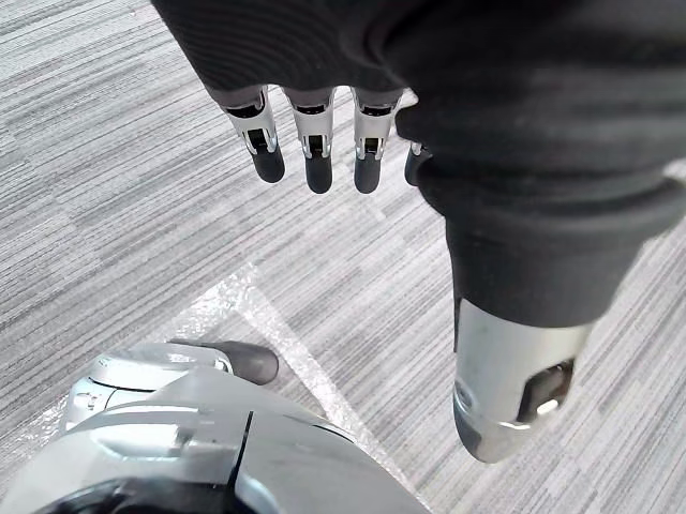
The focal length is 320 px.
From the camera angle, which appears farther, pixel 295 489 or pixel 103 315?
pixel 103 315

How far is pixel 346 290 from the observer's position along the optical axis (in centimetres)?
61.0

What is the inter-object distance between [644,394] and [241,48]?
100.6 cm

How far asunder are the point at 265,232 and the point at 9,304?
394mm

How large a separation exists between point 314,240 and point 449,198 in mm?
558

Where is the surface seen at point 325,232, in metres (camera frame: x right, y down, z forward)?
(-0.052, -0.065, 0.621)

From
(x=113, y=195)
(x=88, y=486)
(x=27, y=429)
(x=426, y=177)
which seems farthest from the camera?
(x=113, y=195)

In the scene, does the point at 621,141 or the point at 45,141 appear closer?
the point at 621,141

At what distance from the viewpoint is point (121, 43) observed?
1.986ft

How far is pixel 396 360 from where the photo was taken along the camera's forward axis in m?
0.606

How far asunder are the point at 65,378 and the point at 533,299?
64.2 centimetres

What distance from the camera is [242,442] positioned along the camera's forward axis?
0.170m

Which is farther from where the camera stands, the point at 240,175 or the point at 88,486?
the point at 240,175

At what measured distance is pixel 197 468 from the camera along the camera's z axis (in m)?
0.158

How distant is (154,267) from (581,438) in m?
0.886

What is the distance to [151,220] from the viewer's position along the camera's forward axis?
0.555 m

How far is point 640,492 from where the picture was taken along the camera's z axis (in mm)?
683

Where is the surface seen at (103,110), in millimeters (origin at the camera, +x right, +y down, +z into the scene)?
(-443, -278, 576)

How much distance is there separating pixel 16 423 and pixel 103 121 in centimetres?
49.6

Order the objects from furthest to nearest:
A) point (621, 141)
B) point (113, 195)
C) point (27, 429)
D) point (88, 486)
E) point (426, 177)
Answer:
point (113, 195), point (27, 429), point (88, 486), point (426, 177), point (621, 141)

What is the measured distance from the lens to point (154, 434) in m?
0.169

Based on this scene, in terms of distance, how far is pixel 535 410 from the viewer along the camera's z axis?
3.15 inches

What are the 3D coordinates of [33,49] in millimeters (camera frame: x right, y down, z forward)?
(-573, -390, 569)
